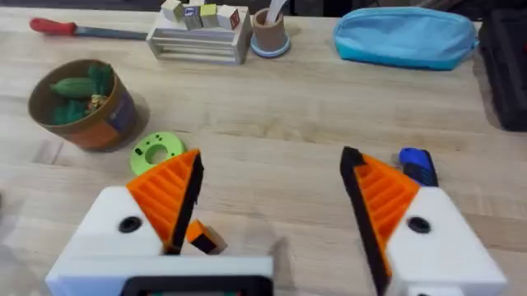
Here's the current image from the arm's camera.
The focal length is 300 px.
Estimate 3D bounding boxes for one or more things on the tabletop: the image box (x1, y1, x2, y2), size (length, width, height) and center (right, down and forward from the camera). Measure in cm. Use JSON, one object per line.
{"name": "brown pot", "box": [29, 59, 137, 150], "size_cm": [13.9, 13.2, 9.2], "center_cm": [-29.3, -6.5, 51.8]}

